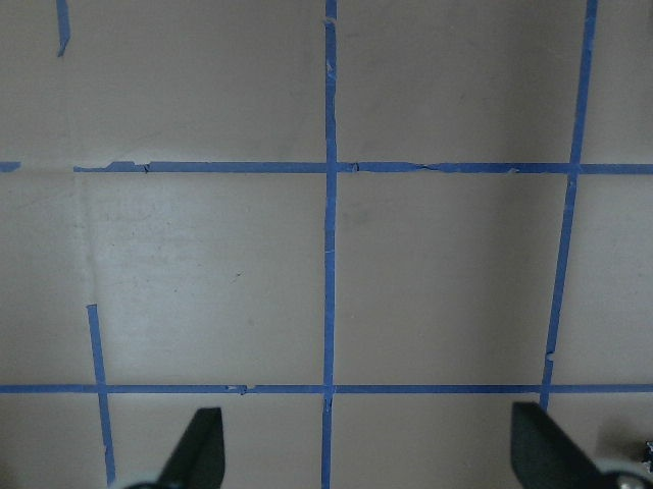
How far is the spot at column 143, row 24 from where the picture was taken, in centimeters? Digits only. 43.3
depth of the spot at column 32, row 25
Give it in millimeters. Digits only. 432
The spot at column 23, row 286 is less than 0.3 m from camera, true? no
